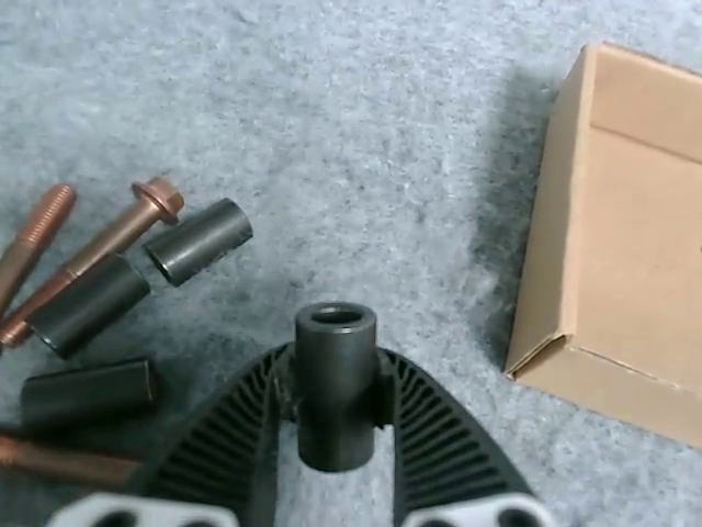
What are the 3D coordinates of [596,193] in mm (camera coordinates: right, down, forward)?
(107, -33, 230)

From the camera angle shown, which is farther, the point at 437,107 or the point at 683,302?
the point at 437,107

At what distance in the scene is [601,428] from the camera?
173mm

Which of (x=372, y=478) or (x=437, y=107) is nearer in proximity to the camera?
(x=372, y=478)

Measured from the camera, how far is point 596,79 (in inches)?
9.08

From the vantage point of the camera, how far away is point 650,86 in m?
0.23

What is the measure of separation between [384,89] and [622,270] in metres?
0.14

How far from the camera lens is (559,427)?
17.1cm

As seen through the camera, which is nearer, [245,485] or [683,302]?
[245,485]

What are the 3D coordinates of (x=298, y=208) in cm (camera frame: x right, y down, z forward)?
(-2.6, -2.3, 19.8)

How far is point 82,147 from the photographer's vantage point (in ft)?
0.65

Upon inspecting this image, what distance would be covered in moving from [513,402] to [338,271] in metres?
0.08

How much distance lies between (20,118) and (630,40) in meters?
0.34

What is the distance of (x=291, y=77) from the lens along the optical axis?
0.24 metres

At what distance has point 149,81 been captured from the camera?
22.2 cm

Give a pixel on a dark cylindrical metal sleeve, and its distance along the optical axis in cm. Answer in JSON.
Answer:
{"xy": [335, 331], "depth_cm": 10.7}

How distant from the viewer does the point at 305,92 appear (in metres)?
0.23

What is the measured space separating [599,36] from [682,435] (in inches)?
9.61
